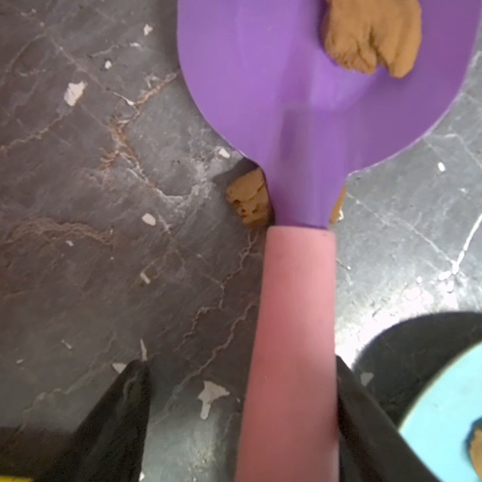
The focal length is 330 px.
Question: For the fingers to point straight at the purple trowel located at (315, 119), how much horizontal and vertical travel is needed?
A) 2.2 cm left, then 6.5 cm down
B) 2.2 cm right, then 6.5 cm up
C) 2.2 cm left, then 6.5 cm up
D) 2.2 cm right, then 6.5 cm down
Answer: B

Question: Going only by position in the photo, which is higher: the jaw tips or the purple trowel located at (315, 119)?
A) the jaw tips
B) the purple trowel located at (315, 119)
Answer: B

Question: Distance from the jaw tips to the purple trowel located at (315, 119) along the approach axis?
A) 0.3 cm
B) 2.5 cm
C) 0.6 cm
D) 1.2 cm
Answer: B

